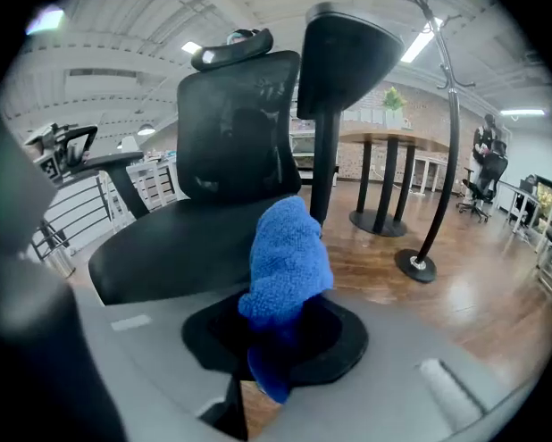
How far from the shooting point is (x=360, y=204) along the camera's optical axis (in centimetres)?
122.4

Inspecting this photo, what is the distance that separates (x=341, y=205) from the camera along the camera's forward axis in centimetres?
146.1

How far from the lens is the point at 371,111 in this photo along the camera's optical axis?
1.840 metres

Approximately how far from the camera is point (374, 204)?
143.6 centimetres

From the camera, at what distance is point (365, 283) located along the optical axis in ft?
1.867

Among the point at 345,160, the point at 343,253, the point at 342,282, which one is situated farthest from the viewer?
the point at 345,160

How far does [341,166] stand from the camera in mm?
2586

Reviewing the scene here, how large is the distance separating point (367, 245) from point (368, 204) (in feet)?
2.886

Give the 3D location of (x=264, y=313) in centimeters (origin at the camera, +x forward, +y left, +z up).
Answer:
(7.3, 0.7, -5.7)

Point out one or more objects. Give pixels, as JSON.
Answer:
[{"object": "blue cloth", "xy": [287, 258]}]

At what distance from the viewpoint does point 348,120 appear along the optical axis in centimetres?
209.6

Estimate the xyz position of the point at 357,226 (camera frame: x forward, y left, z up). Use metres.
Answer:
(1.039, -0.691, -0.049)

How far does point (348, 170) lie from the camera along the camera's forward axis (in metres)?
2.566

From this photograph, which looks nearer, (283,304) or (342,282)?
(283,304)

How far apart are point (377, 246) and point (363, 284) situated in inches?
14.45

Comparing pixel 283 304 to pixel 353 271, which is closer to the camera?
pixel 283 304

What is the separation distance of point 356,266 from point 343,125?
110.05 inches

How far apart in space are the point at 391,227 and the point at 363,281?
2.320 ft
